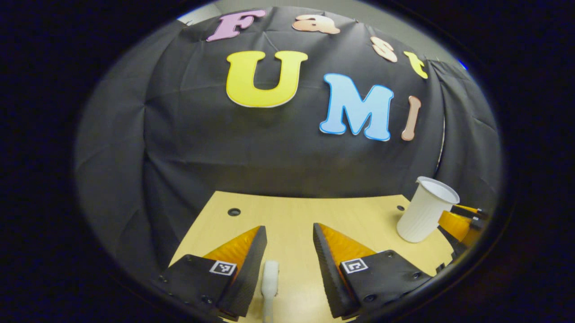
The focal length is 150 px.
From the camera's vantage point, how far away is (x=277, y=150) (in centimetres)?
47.9

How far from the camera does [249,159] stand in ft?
1.592

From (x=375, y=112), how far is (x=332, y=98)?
0.586 ft

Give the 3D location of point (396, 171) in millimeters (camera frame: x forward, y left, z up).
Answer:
(540, -522, -39)

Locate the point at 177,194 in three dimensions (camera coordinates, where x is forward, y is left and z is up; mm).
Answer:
(507, 506, -160)

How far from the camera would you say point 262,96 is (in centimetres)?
39.5

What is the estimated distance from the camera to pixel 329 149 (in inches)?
19.16

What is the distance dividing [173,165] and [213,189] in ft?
0.727

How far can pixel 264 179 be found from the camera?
52.0 centimetres

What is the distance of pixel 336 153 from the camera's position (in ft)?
1.618

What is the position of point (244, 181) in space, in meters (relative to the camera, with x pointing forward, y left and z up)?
(0.521, 0.160, -0.073)

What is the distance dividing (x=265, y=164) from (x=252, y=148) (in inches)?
3.12

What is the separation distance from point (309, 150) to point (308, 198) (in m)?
0.224

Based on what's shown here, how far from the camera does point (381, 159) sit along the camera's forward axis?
51.3 centimetres

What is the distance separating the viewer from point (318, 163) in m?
0.505

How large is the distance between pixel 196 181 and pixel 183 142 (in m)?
0.187

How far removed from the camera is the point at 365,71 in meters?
0.365

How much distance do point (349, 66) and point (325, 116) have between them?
247 mm
